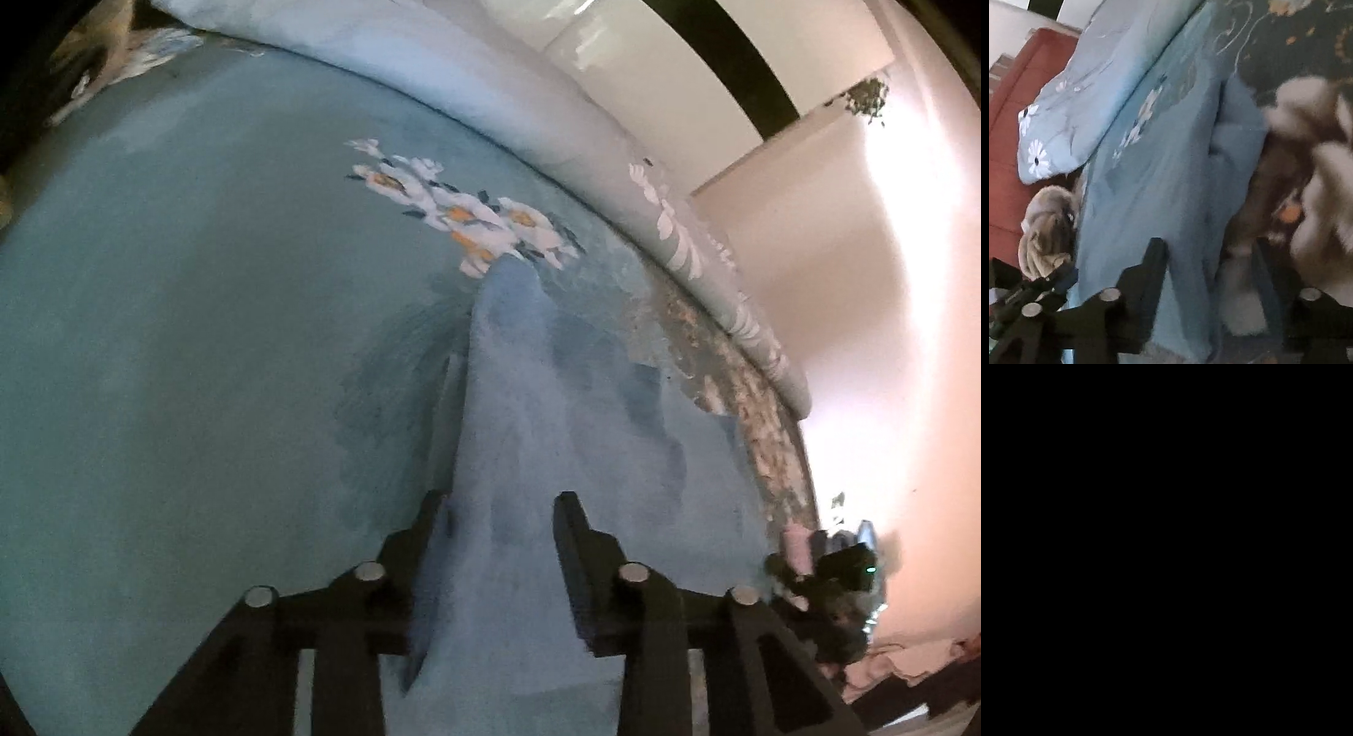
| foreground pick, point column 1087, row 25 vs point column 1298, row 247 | point column 1298, row 247 |
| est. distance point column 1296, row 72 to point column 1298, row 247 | 11.2 cm |
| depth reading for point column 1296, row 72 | 15.0 cm |
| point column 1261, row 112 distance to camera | 17.1 cm |
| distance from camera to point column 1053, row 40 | 145.4 cm |
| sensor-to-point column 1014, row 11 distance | 148.7 cm |
